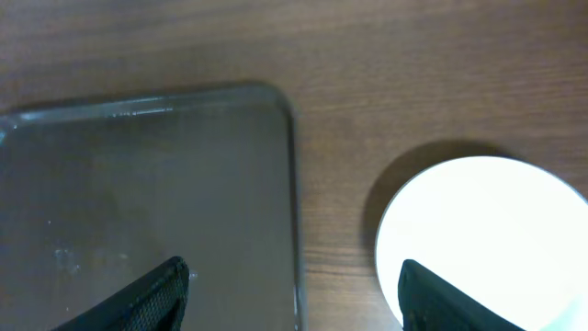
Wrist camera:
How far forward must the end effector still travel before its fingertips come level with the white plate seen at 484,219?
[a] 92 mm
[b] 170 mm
b
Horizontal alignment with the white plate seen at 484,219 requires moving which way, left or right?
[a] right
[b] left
a
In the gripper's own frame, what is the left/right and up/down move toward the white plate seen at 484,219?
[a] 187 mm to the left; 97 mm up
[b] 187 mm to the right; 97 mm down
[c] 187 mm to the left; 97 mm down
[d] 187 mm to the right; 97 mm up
b
